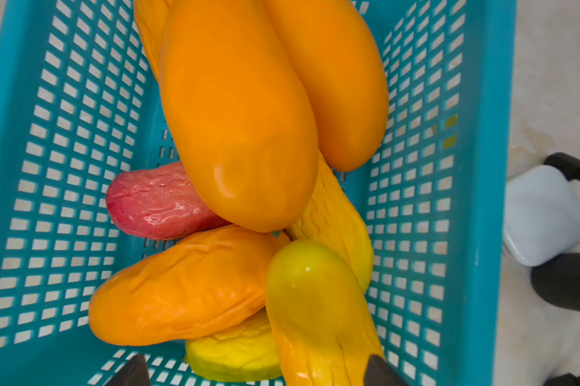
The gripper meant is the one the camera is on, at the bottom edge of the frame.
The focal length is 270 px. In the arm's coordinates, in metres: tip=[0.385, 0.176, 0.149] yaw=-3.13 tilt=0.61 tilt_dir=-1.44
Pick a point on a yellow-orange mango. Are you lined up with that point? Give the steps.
Yellow-orange mango: at (321, 324)
Going straight down, the gripper lands at: (268, 341)
Gap right in the image ≈ 0.025 m
Gap up in the image ≈ 0.010 m
Image right, in the arm's axes = (cos(yaw), sin(yaw)) = (cos(-3.13), sin(-3.13)) = (-1.000, -0.012)
Image up, in the arm's axes = (-sin(yaw), cos(yaw)) = (0.012, -1.000)
Move = gap right × image right + gap up × image up = 0.025 × (-1.000, -0.012) + 0.010 × (0.012, -1.000) = (-0.025, -0.010) m
Target = tip + move = (0.385, 0.176) + (-0.025, -0.010) = (0.360, 0.166) m
Length of the move = √((-0.025)² + (-0.010)²) = 0.027 m
Lined up (within 0.02 m)? 0.027 ≥ 0.02, so no
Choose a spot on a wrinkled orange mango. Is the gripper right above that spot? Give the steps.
Wrinkled orange mango: at (183, 286)
Going straight down, the gripper lands at: (268, 341)
Gap right in the image ≈ -0.050 m
Gap up in the image ≈ 0.023 m
Image right, in the arm's axes = (cos(yaw), sin(yaw)) = (cos(-3.13), sin(-3.13)) = (-1.000, -0.012)
Image up, in the arm's axes = (-sin(yaw), cos(yaw)) = (0.012, -1.000)
Move = gap right × image right + gap up × image up = -0.050 × (-1.000, -0.012) + 0.023 × (0.012, -1.000) = (0.050, -0.022) m
Target = tip + move = (0.385, 0.176) + (0.050, -0.022) = (0.435, 0.154) m
Length of the move = √(0.050² + (-0.022)²) = 0.055 m
Lined up (within 0.02 m)? 0.055 ≥ 0.02, so no
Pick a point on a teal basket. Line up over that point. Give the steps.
Teal basket: at (9, 157)
Going straight down, the gripper lands at: (268, 341)
Gap right in the image ≈ -0.137 m
Gap up in the image ≈ 0.087 m
Image right, in the arm's axes = (cos(yaw), sin(yaw)) = (cos(-3.13), sin(-3.13)) = (-1.000, -0.012)
Image up, in the arm's axes = (-sin(yaw), cos(yaw)) = (0.012, -1.000)
Move = gap right × image right + gap up × image up = -0.137 × (-1.000, -0.012) + 0.087 × (0.012, -1.000) = (0.138, -0.085) m
Target = tip + move = (0.385, 0.176) + (0.138, -0.085) = (0.523, 0.091) m
Length of the move = √(0.138² + (-0.085)²) = 0.162 m
Lined up to begin with (within 0.02 m)? 0.162 ≥ 0.02, so no
